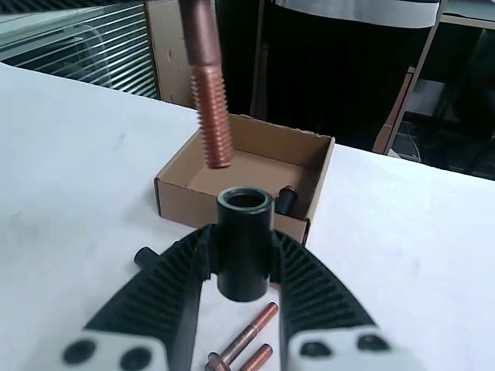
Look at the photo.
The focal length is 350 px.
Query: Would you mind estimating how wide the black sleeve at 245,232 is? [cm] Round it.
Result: About 2cm.
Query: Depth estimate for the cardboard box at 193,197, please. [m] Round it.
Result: About 0.33m.
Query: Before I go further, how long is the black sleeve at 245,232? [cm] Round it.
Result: About 4cm.
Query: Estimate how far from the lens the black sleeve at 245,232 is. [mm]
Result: About 124mm.
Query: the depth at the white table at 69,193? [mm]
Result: About 380mm.
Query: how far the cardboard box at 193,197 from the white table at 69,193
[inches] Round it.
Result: About 6in.
